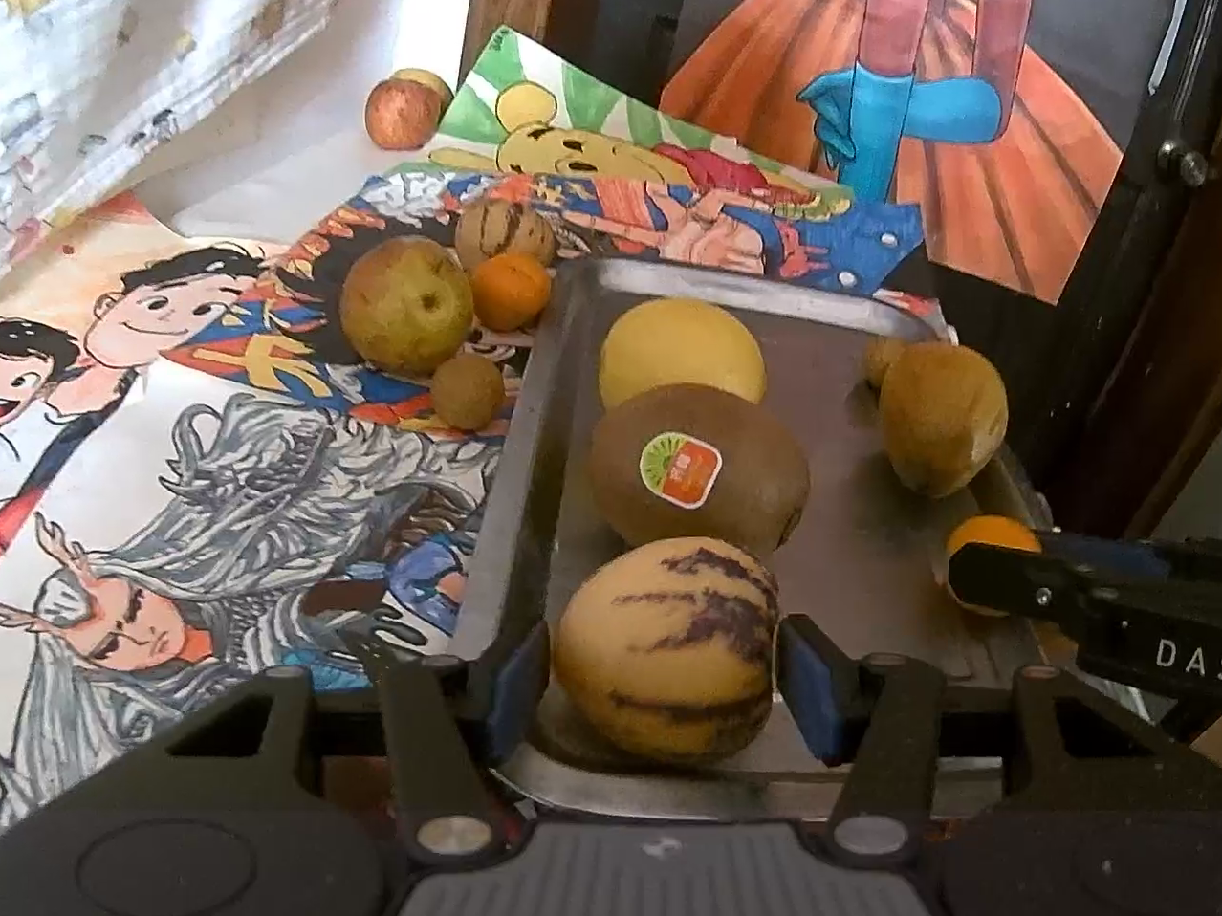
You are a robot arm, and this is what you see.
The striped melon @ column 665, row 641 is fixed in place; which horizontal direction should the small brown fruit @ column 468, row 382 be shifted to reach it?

right

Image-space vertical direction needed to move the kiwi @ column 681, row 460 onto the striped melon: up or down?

down

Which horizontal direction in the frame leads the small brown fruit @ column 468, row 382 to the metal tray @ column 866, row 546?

right

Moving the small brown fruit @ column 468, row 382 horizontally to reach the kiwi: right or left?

right

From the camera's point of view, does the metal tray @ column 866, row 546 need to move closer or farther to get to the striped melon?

closer

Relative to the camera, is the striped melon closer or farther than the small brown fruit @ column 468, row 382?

closer

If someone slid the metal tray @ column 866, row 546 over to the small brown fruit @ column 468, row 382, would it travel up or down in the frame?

up

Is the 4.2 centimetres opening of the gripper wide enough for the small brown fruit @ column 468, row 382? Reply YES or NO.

YES.

